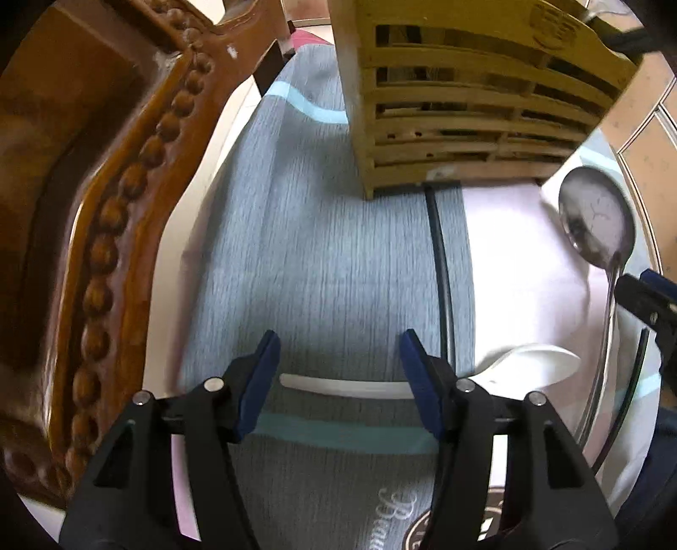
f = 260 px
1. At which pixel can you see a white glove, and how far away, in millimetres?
I can't find the white glove in this picture.
2. Can you see a white plastic spoon?
Yes
